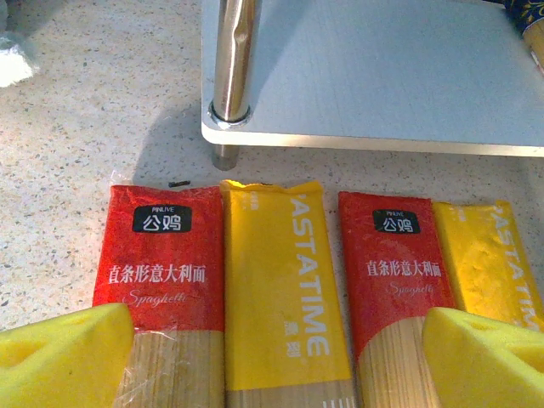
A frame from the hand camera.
gripper pushed 8.1 cm where it points... still short of the yellow pack seen at (491, 280)? Yes or no?

yes

how far till the fingertips are even with the red pack seen at (161, 259)
Answer in a sentence.

For the fingertips to be even with the red pack seen at (161, 259), the arm must advance 10.9 cm.

The yellow pack seen at (491, 280), relative to the gripper: left side or right side? Answer in a sentence.

To bring the tool in line with the yellow pack seen at (491, 280), nudge it right.

lateral offset of the red pack seen at (161, 259) from the gripper fingers? Answer in a sentence.

In the left-right direction, the red pack seen at (161, 259) is displaced from the claw by 7.6 cm to the left.

